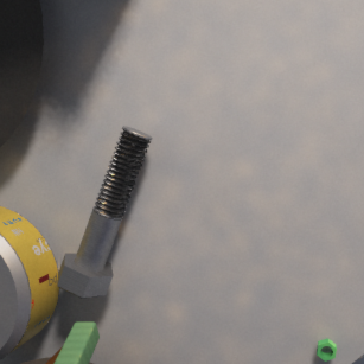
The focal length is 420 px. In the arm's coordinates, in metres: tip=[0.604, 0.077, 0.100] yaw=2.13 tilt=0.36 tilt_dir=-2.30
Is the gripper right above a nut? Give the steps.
Nut: at (324, 355)
Where the gripper would land: (274, 252)
Gap right in the picture ≈ 0.025 m
Gap up in the picture ≈ -0.056 m
Picture right, in the arm's axes = (cos(yaw), sin(yaw)) = (cos(2.13), sin(2.13)) = (-0.531, 0.848)
Picture up, in the arm's axes = (-sin(yaw), cos(yaw)) = (-0.848, -0.531)
Move = gap right × picture right + gap up × picture up = 0.025 × (-0.531, 0.848) + (-0.056) × (-0.848, -0.531) = (0.034, 0.051) m
Goal = tip + move = (0.604, 0.077) + (0.034, 0.051) = (0.638, 0.128) m
Length of the move = √(0.034² + 0.051²) = 0.061 m
Lined up (within 0.02 m)? 0.061 ≥ 0.02, so no
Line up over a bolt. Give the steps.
Bolt: at (104, 220)
Where the gripper would land: (274, 252)
Gap right in the picture ≈ -0.084 m
Gap up in the picture ≈ 0.023 m
Picture right, in the arm's axes = (cos(yaw), sin(yaw)) = (cos(2.13), sin(2.13)) = (-0.531, 0.848)
Picture up, in the arm's axes = (-sin(yaw), cos(yaw)) = (-0.848, -0.531)
Move = gap right × picture right + gap up × picture up = -0.084 × (-0.531, 0.848) + 0.023 × (-0.848, -0.531) = (0.025, -0.083) m
Goal = tip + move = (0.604, 0.077) + (0.025, -0.083) = (0.629, -0.006) m
Length of the move = √(0.025² + (-0.083)²) = 0.087 m
Lined up already (within 0.02 m)? 0.087 ≥ 0.02, so no
